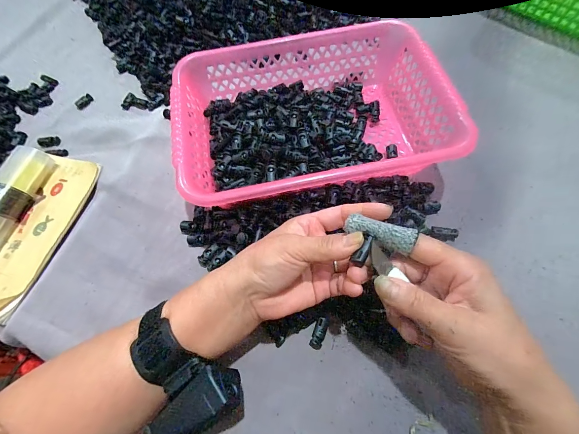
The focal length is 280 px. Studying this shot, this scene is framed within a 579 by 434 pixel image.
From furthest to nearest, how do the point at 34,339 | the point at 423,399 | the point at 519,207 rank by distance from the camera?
the point at 519,207 > the point at 34,339 > the point at 423,399

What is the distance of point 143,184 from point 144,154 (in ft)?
0.172

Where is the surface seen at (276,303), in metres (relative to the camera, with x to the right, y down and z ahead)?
(-0.010, 0.070, 0.229)

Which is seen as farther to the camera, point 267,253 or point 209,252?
point 209,252

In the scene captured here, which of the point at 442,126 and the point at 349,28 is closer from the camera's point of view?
the point at 442,126

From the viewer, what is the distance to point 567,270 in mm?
297

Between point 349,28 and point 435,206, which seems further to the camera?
point 349,28

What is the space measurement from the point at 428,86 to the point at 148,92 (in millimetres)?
416

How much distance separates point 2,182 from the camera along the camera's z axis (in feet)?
1.140

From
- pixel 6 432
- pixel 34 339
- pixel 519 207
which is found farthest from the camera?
pixel 519 207

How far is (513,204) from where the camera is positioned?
332 millimetres

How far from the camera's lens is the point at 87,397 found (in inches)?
8.07

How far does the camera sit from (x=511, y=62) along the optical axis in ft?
1.397

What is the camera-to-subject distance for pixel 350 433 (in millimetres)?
248

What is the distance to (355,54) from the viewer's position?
14.94 inches

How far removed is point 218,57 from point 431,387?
42.9cm

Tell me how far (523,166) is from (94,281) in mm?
536

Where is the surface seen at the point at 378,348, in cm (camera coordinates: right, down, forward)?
(8.7, 12.8, 27.4)

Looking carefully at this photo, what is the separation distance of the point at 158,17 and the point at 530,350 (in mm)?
623

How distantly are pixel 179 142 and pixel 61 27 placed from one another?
49.9 cm

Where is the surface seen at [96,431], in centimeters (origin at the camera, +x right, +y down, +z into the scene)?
(-14.4, 16.0, 21.0)

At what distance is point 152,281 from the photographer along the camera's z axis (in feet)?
1.033

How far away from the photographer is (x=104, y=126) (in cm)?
43.9
